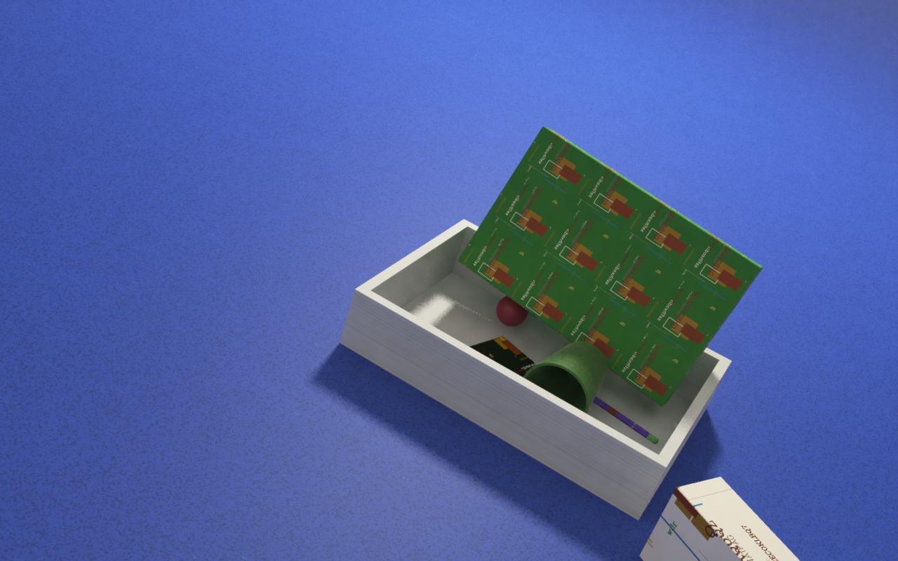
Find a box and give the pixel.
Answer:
[608, 264]

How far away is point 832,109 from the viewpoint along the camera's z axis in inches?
100.69

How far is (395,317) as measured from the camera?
1.125 metres

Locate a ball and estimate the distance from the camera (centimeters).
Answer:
[511, 312], 127.6 centimeters

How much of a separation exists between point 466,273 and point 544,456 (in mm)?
340

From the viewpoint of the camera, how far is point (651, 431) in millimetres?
1198

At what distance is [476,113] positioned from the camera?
187.4cm

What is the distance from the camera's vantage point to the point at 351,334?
3.816ft

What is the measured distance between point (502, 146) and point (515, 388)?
0.776 meters

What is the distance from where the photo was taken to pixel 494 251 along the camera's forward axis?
1.257m

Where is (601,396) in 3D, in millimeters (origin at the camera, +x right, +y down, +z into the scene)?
(181, 137, 1229)

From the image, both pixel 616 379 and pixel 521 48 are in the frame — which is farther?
pixel 521 48

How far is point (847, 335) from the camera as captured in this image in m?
1.550

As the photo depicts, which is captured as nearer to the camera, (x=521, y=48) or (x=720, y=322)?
(x=720, y=322)

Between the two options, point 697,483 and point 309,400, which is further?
point 309,400

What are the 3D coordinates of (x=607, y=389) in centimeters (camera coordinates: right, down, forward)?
(19.0, 13.1, 124.5)

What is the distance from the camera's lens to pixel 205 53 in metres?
1.753

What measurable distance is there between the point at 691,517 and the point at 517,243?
414 millimetres

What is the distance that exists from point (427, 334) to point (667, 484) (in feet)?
1.013
